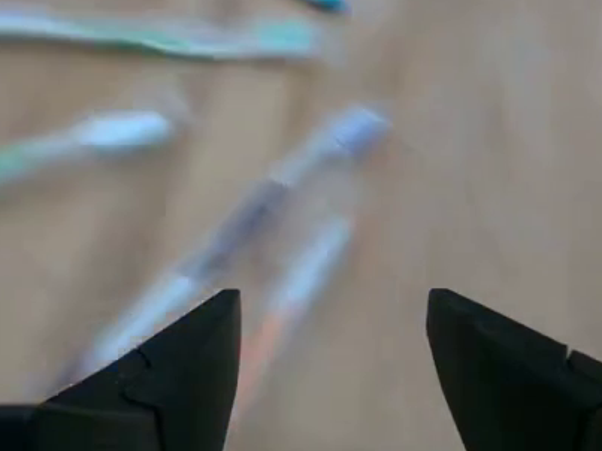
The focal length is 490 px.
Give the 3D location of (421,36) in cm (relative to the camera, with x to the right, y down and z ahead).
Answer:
(7.3, -11.4, 29.3)

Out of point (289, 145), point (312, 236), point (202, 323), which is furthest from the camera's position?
point (289, 145)

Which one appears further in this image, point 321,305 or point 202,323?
point 321,305

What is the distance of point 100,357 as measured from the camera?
0.170 metres

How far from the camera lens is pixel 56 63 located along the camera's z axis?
0.227 metres

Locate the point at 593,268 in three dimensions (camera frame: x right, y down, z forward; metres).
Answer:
(0.144, 0.021, 0.240)

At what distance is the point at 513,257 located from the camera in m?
0.233

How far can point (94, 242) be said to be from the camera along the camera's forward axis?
19.2cm

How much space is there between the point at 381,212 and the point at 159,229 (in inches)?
3.99

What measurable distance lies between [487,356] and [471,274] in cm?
15.1

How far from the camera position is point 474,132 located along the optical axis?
265 millimetres

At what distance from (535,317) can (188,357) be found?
0.195m

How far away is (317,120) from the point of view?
0.245 metres

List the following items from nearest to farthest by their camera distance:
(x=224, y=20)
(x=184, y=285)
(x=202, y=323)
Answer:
(x=202, y=323) → (x=184, y=285) → (x=224, y=20)

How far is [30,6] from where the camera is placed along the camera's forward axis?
23.7cm

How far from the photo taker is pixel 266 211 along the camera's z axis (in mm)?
213

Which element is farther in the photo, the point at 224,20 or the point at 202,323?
the point at 224,20

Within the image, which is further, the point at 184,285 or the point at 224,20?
the point at 224,20

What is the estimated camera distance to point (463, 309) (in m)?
0.093

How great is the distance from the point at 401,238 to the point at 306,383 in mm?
80

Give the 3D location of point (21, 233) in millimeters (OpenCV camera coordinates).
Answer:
(-111, 3, 187)

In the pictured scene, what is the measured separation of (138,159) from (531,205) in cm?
19.5

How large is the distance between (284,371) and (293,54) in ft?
0.543
